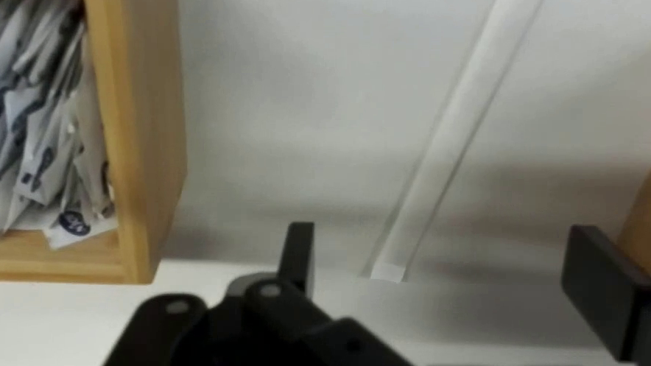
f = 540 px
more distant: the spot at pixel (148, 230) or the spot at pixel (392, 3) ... The spot at pixel (392, 3)
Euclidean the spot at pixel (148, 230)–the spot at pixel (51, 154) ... 0.03m
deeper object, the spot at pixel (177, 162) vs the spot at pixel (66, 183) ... The spot at pixel (177, 162)
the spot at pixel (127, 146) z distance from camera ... 0.13m
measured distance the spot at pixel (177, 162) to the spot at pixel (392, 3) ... 0.09m
